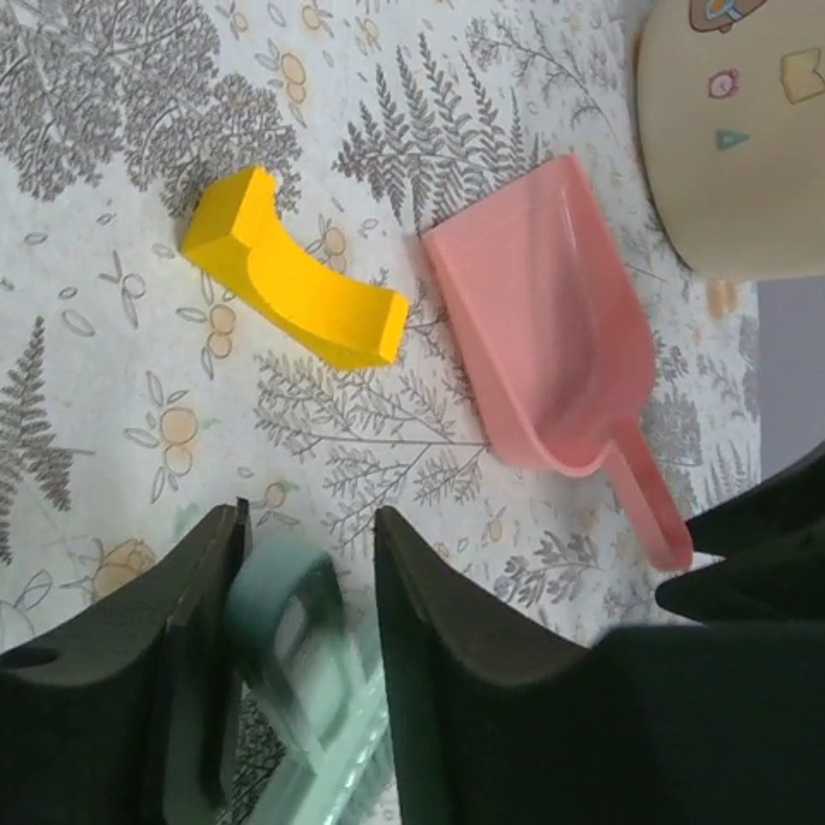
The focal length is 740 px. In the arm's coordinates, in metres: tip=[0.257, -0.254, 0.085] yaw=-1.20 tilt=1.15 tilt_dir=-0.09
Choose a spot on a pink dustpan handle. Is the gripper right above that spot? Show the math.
Pink dustpan handle: pixel (631, 464)
Where the gripper would land: (119, 504)
Offset right in the image ≈ 0.252 m
Offset up in the image ≈ 0.015 m
Image right, in the arm's axes = (cos(yaw), sin(yaw)) = (cos(-1.20), sin(-1.20)) = (0.362, -0.932)
Image up, in the arm's axes = (-sin(yaw), cos(yaw)) = (0.932, 0.362)
Move = offset right × image right + offset up × image up = 0.252 × (0.362, -0.932) + 0.015 × (0.932, 0.362) = (0.105, -0.229) m
Target = tip + move = (0.257, -0.254) + (0.105, -0.229) = (0.362, -0.483) m
Distance to move = √(0.105² + (-0.229)²) = 0.252 m
Lined up (within 0.02 m)? 0.252 ≥ 0.02, so no
